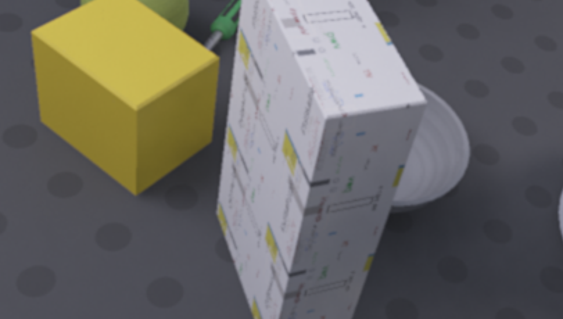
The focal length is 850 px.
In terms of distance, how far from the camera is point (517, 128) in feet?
1.79

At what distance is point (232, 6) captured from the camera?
22.19 inches

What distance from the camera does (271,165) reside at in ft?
1.18

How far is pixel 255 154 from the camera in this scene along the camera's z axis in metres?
0.38

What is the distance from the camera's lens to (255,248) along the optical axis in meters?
0.41

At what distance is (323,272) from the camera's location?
37.0 cm

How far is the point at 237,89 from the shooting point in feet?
1.27

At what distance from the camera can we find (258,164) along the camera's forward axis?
0.38 meters

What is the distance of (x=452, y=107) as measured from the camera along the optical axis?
1.803 feet
